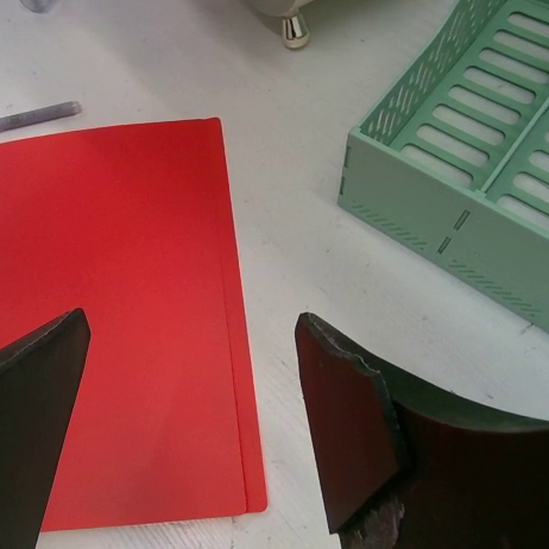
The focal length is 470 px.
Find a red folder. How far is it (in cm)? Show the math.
Location: (108, 221)
Edge pixels: (59, 134), (107, 526)
Size in the image = √((107 − 59)² + (526 − 134)²) = 395 px
Real size ≈ 31.8 cm
Depth = focal length × real size ÷ size in the image = 470 × 31.8 ÷ 395 = 37.8 cm
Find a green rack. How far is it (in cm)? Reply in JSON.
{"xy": [467, 165], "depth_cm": 35.2}
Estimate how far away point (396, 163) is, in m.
0.274
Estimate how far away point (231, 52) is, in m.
0.438
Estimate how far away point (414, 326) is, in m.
0.317
